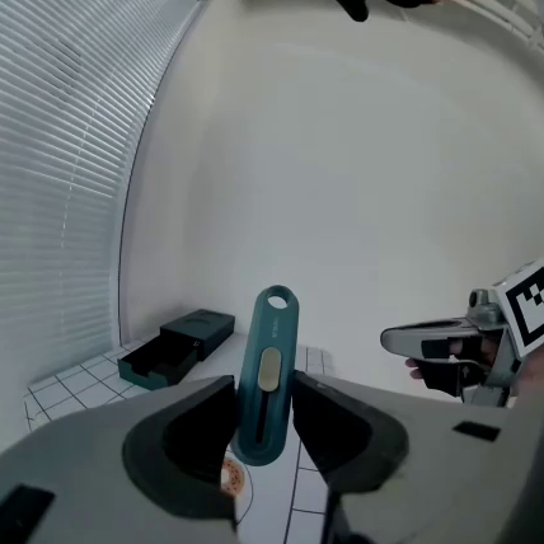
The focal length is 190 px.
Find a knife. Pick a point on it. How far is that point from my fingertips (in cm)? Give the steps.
Where the fingertips would meet: pixel (271, 372), depth: about 11.0 cm
Knife: pixel (266, 371), depth: about 9.4 cm
Forward = object depth - fingertip depth = 9.4 - 11.0 = -1.6 cm
Right of the fingertips: about -0.4 cm
Down from the fingertips: about -0.8 cm
Straight-line distance = sqrt(forward^2 + right^2 + down^2) = sqrt((-1.6)^2 + (-0.4)^2 + (-0.8)^2) = 1.8 cm
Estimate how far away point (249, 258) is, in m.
0.672
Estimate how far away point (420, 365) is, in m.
0.165
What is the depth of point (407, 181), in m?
0.533
